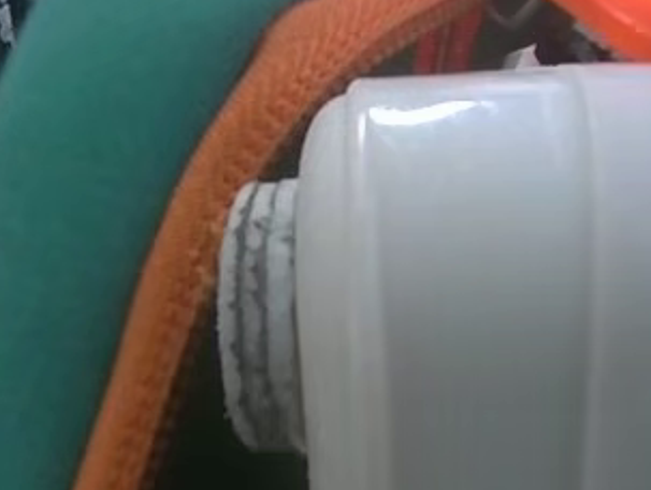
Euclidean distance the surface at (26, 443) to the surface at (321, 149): 32mm
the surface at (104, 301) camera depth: 68mm
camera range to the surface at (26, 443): 66mm
